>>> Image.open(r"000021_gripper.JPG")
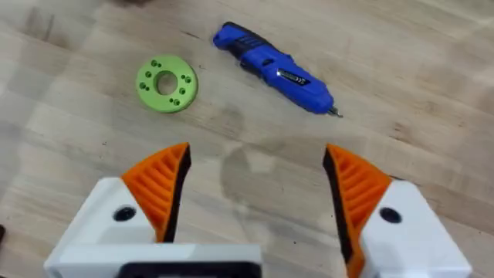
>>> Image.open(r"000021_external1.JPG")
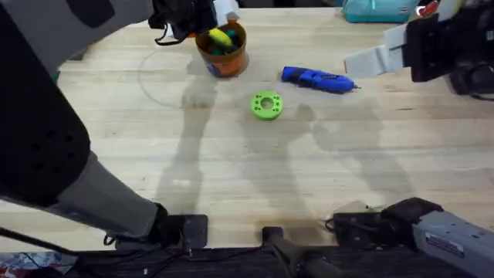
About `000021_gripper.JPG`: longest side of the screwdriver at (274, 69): 218 mm
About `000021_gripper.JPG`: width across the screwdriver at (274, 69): 52 mm
